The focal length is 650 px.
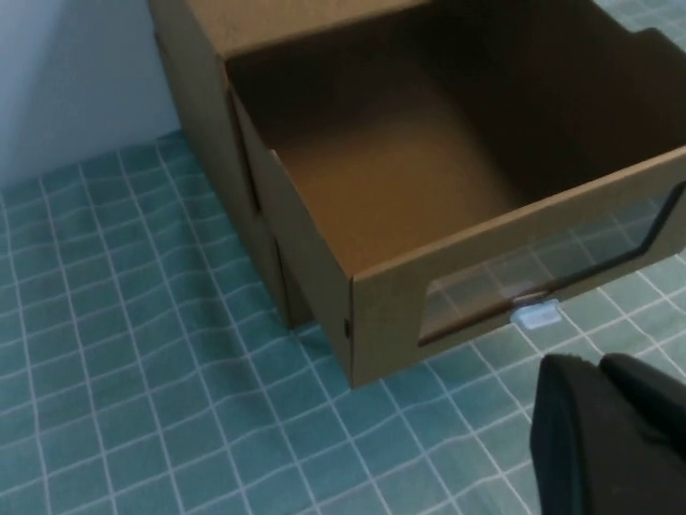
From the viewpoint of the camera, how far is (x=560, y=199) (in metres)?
0.35

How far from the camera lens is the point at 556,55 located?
1.713 feet

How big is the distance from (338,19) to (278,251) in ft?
0.58

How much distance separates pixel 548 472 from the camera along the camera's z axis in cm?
10.7

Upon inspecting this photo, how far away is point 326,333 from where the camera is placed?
43.2cm

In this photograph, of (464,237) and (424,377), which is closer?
(464,237)

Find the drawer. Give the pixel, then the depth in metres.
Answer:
(386,323), 0.365 metres

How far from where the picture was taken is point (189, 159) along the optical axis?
0.77 m

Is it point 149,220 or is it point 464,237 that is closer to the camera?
point 464,237

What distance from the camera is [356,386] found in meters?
0.41

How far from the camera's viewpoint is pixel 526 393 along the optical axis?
54.2 centimetres

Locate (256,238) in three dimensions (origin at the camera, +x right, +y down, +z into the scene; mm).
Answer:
(-70, -24, 562)

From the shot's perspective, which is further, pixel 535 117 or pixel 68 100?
pixel 68 100

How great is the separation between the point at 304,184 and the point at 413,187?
3.45 inches

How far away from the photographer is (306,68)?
0.58 metres

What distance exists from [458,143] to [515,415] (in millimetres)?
229

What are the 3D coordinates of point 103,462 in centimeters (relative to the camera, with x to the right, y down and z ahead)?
(-18.6, 15.7, 52.3)

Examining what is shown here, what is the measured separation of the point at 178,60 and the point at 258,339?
260 millimetres
